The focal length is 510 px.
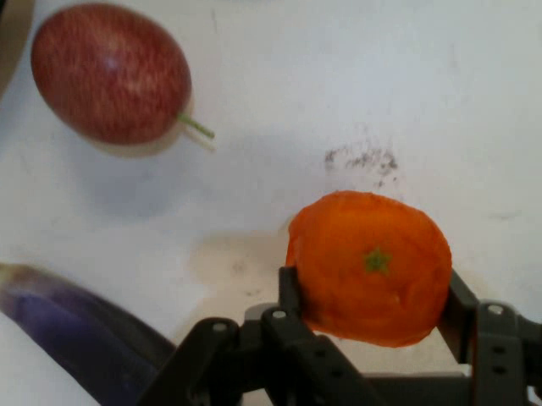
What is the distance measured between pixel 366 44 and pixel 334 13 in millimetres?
22

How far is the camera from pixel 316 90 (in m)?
0.252

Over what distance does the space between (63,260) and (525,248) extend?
9.02 inches

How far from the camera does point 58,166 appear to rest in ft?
0.860

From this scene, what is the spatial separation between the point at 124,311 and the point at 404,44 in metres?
0.192

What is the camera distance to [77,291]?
9.99 inches

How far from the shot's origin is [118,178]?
0.260 meters

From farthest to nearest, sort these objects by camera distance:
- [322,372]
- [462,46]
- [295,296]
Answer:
[462,46]
[295,296]
[322,372]

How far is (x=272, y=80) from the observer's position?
253 millimetres

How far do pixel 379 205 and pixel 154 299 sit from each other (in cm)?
14.4

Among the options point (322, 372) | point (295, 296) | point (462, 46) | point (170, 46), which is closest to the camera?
point (322, 372)

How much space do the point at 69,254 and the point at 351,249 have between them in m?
0.168

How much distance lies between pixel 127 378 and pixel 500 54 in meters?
0.230

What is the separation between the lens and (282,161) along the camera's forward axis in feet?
0.835

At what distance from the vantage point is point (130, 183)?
26.0 cm

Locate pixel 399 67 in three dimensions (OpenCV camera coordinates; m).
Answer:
(0.062, -0.066, 0.249)

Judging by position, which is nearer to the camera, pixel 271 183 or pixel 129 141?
pixel 129 141

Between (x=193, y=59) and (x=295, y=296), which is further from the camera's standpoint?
(x=193, y=59)

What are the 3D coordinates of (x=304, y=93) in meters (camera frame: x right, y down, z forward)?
(0.016, -0.054, 0.252)

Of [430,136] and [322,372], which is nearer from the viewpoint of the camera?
[322,372]

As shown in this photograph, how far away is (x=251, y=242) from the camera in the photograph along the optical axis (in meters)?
0.258

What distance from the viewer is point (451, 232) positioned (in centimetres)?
25.1

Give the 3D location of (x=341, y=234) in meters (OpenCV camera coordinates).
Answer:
(0.022, 0.010, 0.158)
